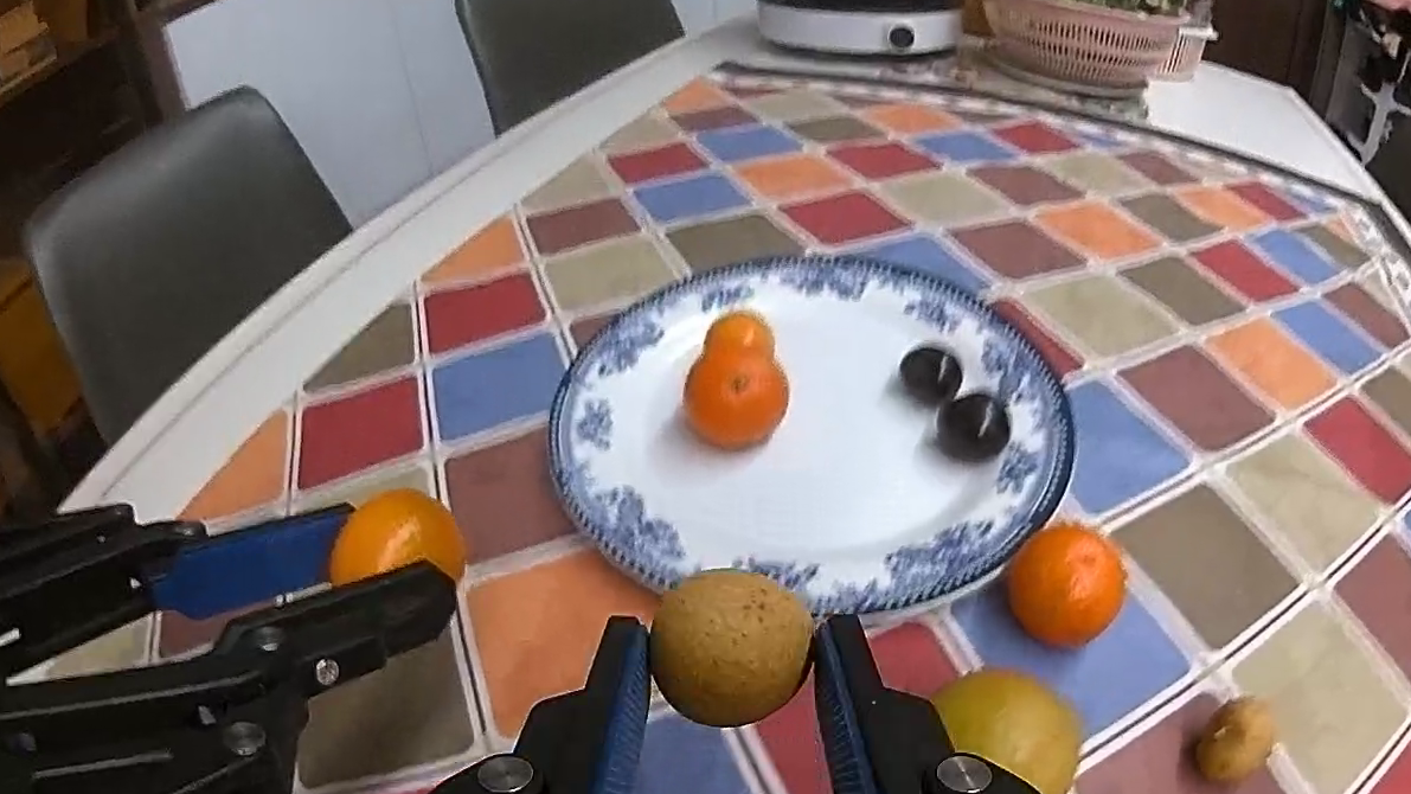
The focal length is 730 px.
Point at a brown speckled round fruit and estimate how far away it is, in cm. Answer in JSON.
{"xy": [733, 645], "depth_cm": 11.2}
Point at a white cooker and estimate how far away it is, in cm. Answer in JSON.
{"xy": [864, 24], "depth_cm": 67.3}
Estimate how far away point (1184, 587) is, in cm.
23.2
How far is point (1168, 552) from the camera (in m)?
0.244
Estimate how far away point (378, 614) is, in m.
0.126
